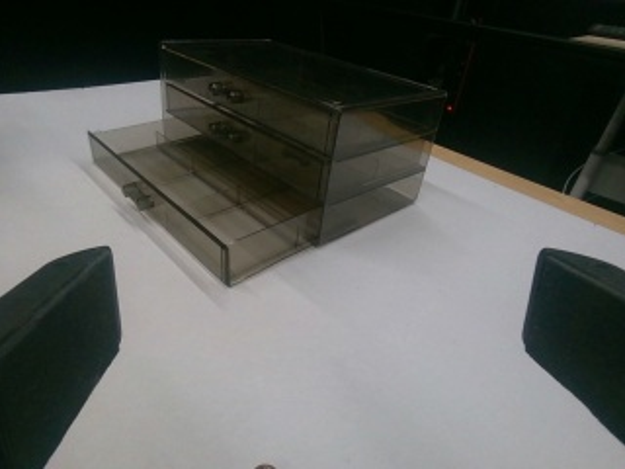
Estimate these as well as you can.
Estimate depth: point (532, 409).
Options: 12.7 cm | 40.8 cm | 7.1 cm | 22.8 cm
22.8 cm
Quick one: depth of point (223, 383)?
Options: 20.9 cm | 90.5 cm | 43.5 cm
20.9 cm
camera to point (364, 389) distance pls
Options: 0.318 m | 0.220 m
0.220 m
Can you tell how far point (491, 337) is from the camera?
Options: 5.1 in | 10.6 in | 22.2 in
10.6 in
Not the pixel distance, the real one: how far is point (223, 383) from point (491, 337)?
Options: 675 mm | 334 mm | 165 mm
165 mm
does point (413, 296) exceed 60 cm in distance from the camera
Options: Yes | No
No
